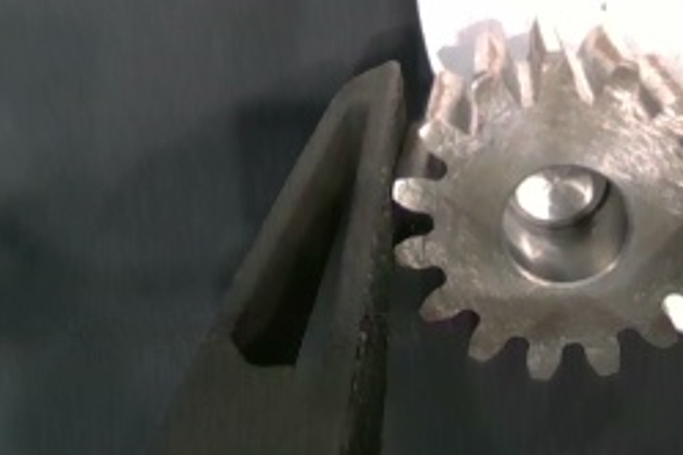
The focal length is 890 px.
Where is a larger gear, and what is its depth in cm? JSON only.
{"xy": [582, 157], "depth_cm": 10.1}
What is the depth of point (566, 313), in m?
0.109
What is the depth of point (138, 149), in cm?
16.3
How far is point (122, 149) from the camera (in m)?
0.163
